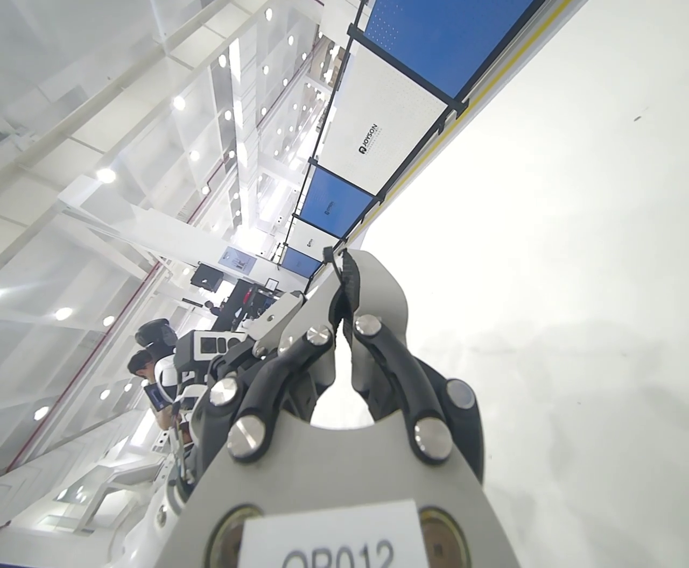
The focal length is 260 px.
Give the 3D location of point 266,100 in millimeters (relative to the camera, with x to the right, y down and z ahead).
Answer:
(-2408, -4987, 7058)

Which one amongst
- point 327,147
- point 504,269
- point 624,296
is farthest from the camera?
point 327,147

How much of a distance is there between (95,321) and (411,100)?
7.970 metres

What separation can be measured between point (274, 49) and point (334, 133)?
683.1cm

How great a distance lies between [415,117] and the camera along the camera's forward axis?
2247mm

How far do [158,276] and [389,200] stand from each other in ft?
21.079

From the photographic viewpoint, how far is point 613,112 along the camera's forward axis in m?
0.179

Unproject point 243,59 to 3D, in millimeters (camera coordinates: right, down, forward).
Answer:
(-2631, -5293, 6017)

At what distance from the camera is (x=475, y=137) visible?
1.148ft

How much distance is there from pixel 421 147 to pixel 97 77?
5.912 m

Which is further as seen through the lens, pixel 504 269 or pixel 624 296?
pixel 504 269

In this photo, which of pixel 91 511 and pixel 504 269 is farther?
pixel 91 511

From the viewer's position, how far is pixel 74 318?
16.937ft

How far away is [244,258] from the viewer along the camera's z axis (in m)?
5.681

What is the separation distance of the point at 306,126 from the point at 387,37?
638.2cm

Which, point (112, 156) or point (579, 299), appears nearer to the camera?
point (579, 299)

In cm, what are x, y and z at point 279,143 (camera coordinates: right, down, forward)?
(-205.4, -380.6, 719.0)

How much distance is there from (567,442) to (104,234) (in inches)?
273.82

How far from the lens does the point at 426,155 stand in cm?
240.2

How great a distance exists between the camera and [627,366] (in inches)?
4.67

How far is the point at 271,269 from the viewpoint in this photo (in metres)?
5.827

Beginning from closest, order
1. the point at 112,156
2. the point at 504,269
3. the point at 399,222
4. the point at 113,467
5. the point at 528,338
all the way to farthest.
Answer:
the point at 528,338 → the point at 504,269 → the point at 399,222 → the point at 112,156 → the point at 113,467

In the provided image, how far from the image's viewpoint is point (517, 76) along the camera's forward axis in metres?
0.318
